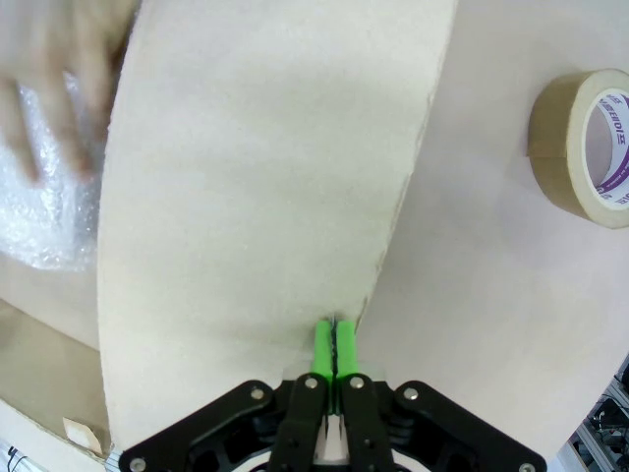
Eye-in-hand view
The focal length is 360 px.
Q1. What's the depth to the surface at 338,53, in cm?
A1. Around 10.8 centimeters

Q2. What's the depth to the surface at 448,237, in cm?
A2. Around 23.9 centimeters

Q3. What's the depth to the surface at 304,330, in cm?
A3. Around 14.5 centimeters

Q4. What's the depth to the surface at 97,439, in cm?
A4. Around 18.5 centimeters

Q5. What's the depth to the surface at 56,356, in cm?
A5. Around 25.1 centimeters

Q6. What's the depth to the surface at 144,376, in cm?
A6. Around 15.8 centimeters

